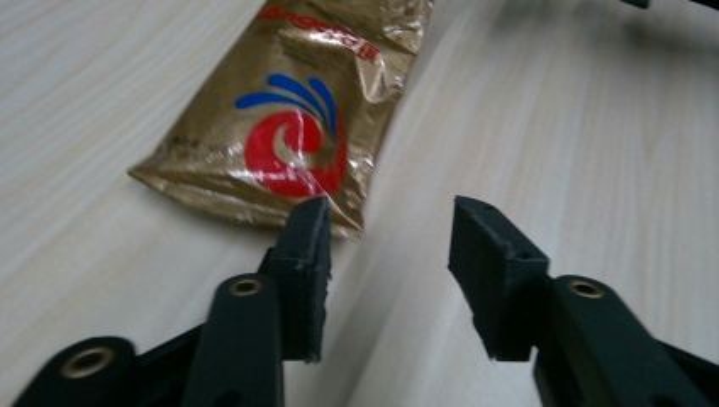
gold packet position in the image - (292, 128)
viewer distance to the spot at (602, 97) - 22.1 cm
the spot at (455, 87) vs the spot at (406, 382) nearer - the spot at (406, 382)
